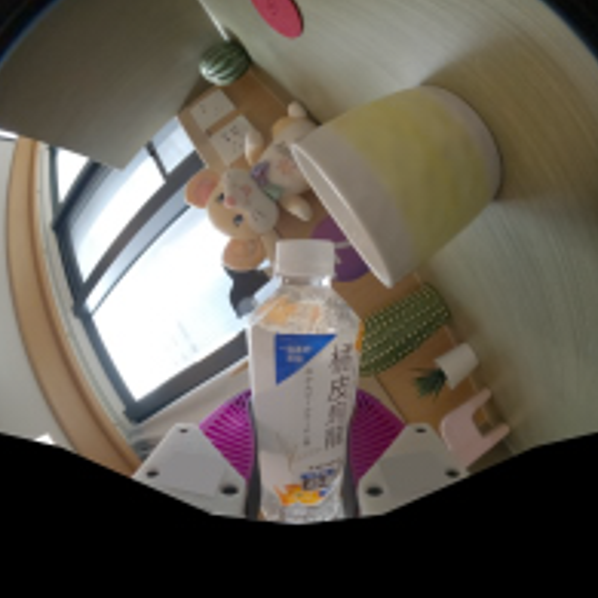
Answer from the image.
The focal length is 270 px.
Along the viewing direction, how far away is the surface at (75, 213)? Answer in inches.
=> 50.7in.
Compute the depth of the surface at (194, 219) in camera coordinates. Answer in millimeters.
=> 1213mm.
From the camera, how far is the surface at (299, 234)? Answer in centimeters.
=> 46.0cm.
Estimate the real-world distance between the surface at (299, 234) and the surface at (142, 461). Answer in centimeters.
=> 148.4cm.
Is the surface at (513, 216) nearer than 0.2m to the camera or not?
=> Yes.
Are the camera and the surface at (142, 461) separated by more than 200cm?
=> No.
